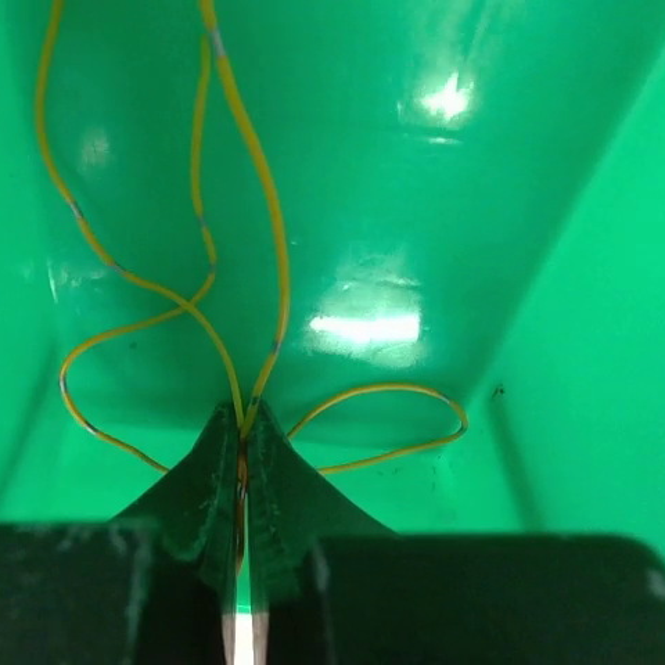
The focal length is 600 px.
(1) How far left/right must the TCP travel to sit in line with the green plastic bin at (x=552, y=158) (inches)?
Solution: Close to 3.0 in to the right.
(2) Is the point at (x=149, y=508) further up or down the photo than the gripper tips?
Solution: In the photo, the point at (x=149, y=508) appears further down.
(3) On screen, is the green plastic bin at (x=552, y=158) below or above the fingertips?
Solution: The green plastic bin at (x=552, y=158) appears above the fingertips in the image.
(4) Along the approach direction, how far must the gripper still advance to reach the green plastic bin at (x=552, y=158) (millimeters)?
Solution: Around 45 mm to go.
